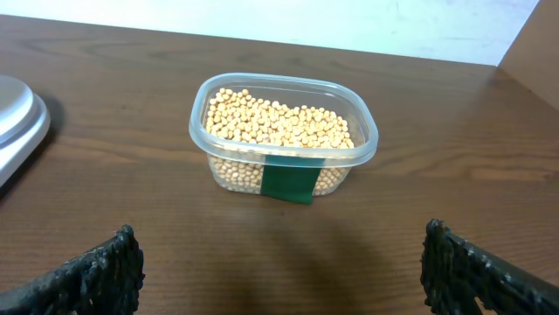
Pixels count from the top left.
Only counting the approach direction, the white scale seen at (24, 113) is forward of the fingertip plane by 18.1 cm.
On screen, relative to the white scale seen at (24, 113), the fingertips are lower.
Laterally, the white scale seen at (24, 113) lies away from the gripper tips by 23.7 cm left.
